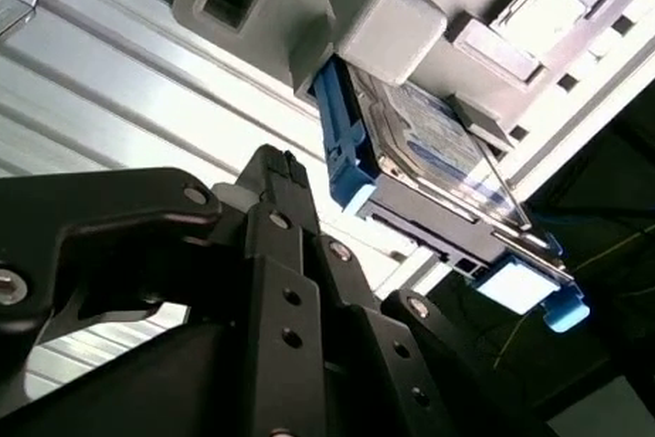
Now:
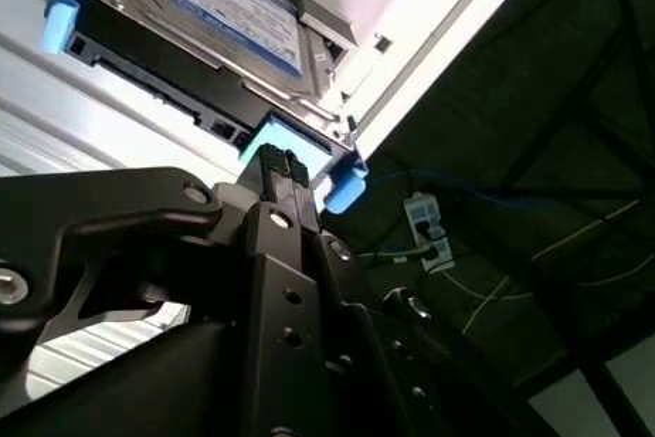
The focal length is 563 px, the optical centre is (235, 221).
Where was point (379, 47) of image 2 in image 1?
[516, 135]
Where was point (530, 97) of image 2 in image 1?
hidden
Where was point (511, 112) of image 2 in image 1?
hidden
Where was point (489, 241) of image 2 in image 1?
hidden
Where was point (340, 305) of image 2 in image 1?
on the gripper
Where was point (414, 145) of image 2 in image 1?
hidden
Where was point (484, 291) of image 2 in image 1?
hidden
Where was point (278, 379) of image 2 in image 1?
on the gripper
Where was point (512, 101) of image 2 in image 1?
hidden
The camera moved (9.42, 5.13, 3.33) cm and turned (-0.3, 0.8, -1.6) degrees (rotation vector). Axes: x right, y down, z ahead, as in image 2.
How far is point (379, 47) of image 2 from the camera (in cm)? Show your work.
Same point in image 1: (516, 135)
Lens distortion: small
Without the rotation = (516, 135) rotated by (0.3, -0.8, 1.6) degrees = (509, 140)
Parallax in x = 509 − 379 = 130 px
Pixels from centre = 509 − 235 = 274 px
Depth = (focal length × move right − pixels from centre × move ahead) ÷ parallax = (563 × 9.42 − 274 × 3.33) ÷ 130 = (5303.46 − 912.42) ÷ 130 = 4391.04 ÷ 130 = 33.8 cm
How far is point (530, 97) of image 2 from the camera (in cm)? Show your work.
Same point in image 1: hidden, so can't triangulate
Estimated depth ≈ 119.3 cm
